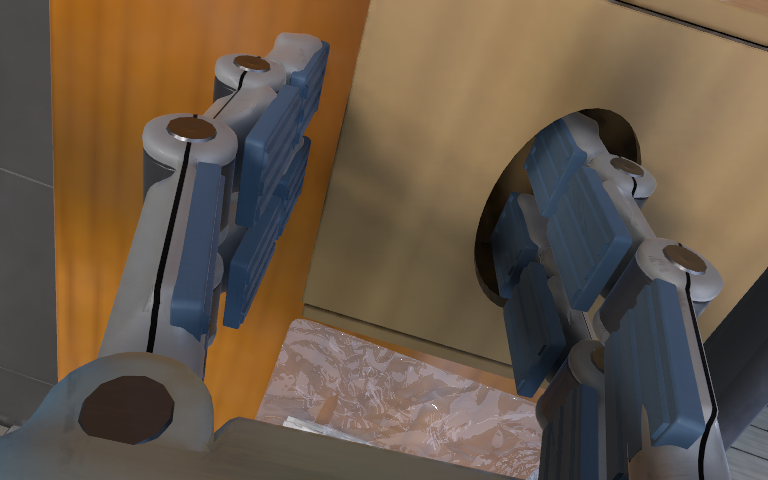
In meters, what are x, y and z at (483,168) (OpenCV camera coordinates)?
(0.026, -0.019, 0.146)

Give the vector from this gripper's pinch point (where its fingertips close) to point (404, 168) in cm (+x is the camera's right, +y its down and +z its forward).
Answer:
(-0.3, -0.4, 0.2)

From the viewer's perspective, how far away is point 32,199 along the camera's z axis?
4.654ft

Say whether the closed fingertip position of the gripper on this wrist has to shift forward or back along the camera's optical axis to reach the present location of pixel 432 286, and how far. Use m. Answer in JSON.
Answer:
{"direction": "forward", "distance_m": 0.022}

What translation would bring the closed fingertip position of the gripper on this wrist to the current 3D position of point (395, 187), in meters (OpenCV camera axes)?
(-0.005, 0.001, 0.005)

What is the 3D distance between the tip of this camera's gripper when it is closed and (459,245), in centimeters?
2.5

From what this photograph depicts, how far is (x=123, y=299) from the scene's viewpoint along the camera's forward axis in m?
0.069

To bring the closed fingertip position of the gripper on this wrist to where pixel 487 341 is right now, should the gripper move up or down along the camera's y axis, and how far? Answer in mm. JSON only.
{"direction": "down", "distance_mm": 47}

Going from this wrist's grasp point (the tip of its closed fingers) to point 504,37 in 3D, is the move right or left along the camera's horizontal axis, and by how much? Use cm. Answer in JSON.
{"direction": "right", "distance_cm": 1.9}

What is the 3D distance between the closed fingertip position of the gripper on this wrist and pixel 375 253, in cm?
2.9

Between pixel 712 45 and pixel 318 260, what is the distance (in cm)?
11.4

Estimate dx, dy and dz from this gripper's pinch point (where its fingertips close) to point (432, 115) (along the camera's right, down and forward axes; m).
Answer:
(0.004, -0.016, -0.008)

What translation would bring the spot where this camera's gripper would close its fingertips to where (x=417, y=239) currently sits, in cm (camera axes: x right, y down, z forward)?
(0.1, 1.5, 1.3)

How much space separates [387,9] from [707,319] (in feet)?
0.405

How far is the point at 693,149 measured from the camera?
0.135 meters

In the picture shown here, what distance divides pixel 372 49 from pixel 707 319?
4.74 inches

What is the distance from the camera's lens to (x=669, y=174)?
0.457ft

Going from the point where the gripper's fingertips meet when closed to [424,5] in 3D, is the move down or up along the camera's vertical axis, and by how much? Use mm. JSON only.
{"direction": "up", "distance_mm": 38}

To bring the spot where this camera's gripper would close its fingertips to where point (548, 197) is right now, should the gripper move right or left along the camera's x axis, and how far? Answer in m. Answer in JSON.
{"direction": "right", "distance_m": 0.032}

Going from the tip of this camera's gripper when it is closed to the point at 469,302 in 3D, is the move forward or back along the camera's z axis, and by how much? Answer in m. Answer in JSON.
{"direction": "forward", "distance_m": 0.023}
